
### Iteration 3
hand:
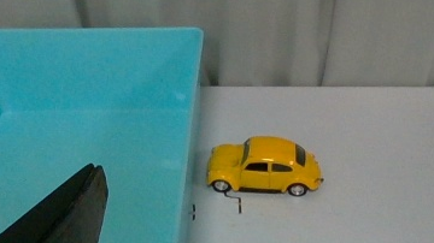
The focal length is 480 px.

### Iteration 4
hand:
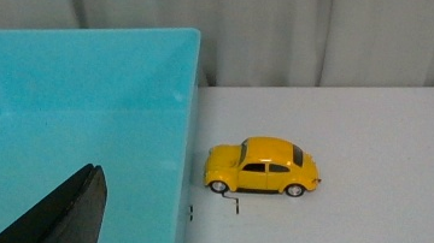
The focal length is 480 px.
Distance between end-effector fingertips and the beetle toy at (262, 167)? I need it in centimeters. 33.6 centimeters
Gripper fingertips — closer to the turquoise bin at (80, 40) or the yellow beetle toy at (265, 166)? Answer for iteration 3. the yellow beetle toy
